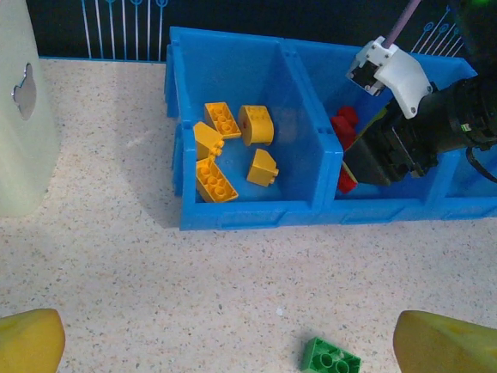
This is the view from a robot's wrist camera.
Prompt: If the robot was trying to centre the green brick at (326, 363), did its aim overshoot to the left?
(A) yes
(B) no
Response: A

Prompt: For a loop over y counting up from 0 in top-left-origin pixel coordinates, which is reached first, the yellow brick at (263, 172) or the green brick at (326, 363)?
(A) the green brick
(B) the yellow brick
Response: B

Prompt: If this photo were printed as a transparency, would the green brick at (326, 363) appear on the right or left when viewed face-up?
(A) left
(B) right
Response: B

